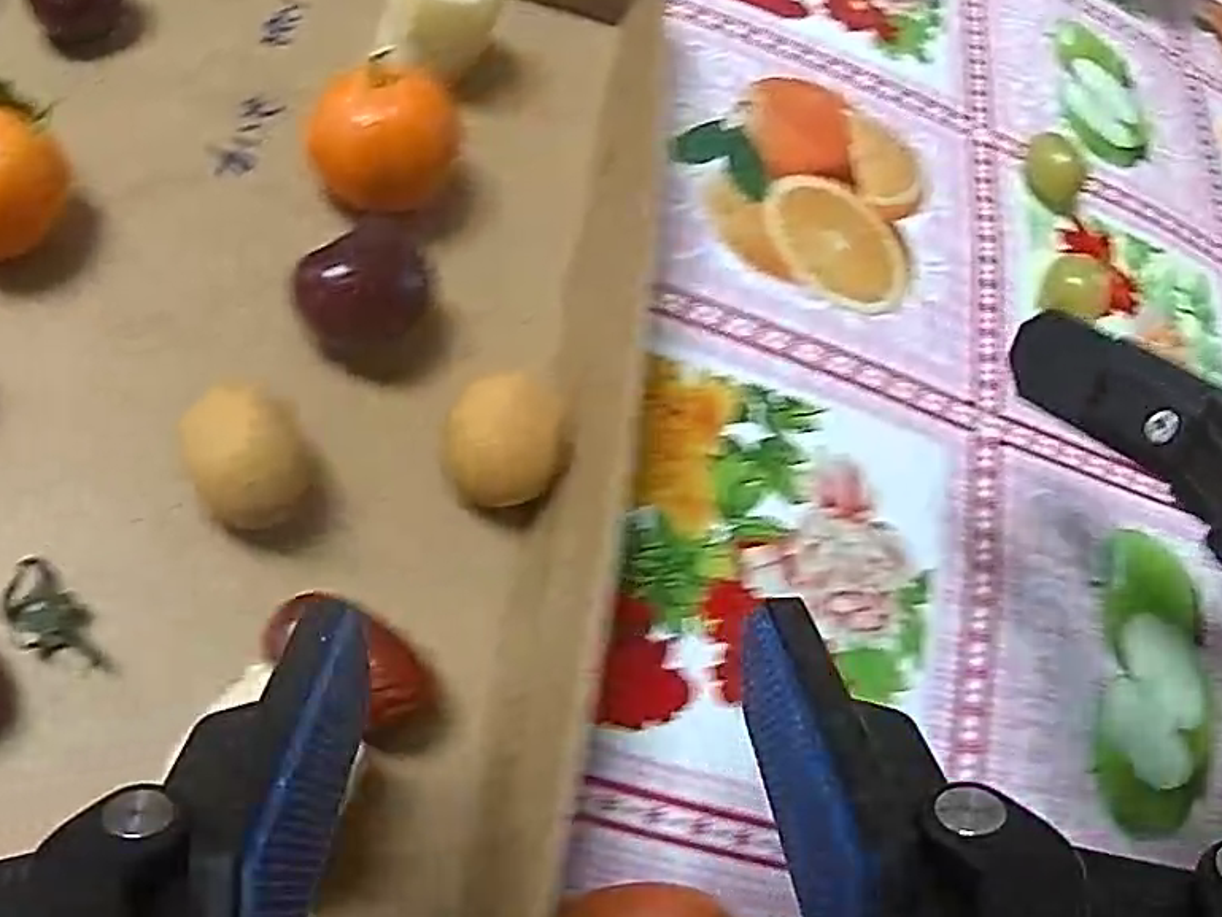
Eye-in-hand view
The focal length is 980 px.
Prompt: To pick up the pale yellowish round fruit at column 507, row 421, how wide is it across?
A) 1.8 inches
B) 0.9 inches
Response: B

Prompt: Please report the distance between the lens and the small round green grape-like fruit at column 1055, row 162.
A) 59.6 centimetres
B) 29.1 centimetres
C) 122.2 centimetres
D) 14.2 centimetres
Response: B

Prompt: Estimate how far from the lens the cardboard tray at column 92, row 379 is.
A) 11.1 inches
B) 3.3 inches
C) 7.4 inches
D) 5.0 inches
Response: C

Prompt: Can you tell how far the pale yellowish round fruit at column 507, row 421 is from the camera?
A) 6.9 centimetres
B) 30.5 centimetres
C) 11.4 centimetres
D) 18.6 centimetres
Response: D

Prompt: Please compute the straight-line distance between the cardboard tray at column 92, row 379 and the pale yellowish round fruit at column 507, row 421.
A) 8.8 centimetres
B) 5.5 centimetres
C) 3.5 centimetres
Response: A

